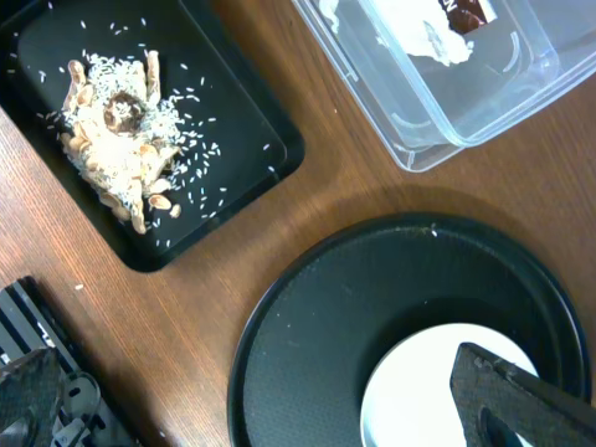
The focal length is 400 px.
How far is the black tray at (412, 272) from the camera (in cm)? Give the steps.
True size ≈ 33.2 cm
Opposite edges: (236, 357), (565, 294)
Size in pixels = √((565 - 236)² + (357 - 294)²) = 335 px
Depth = focal length · true size / size in pixels = 400 · 33.2 / 335 = 39.6 cm
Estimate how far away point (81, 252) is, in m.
0.38
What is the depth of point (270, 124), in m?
0.38
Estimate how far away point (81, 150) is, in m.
0.37
